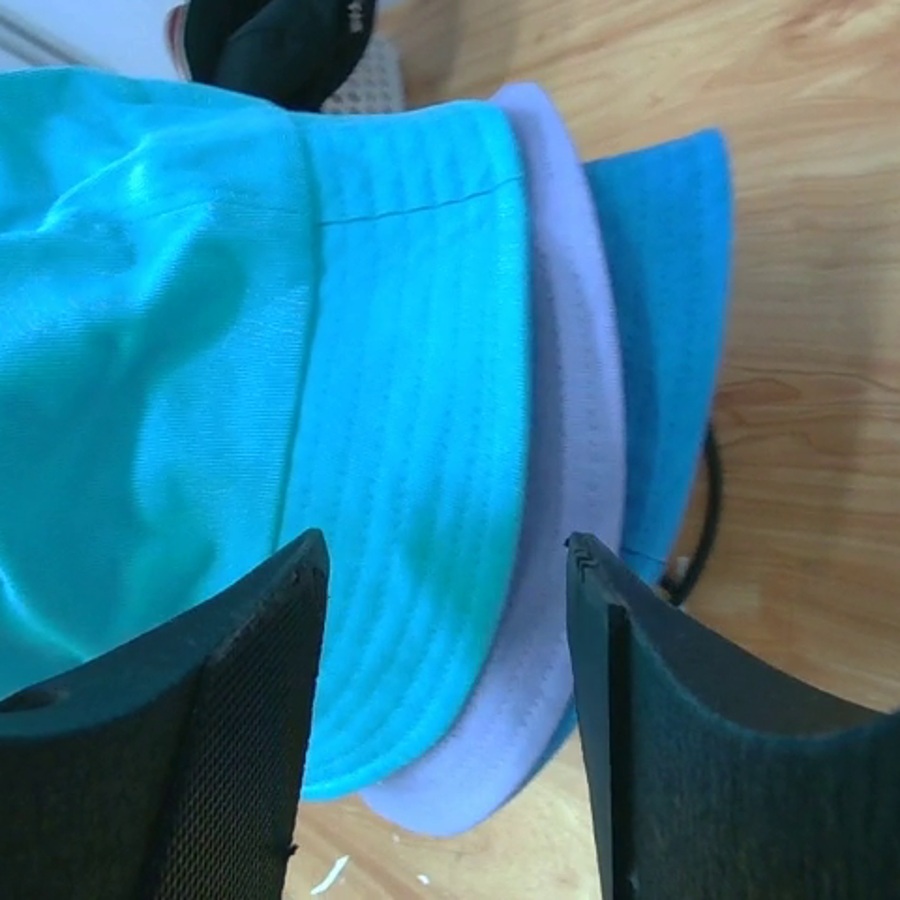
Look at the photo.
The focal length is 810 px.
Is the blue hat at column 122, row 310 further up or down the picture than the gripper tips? up
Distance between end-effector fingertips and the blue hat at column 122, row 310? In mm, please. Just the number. 80
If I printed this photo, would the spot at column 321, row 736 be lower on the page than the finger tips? yes
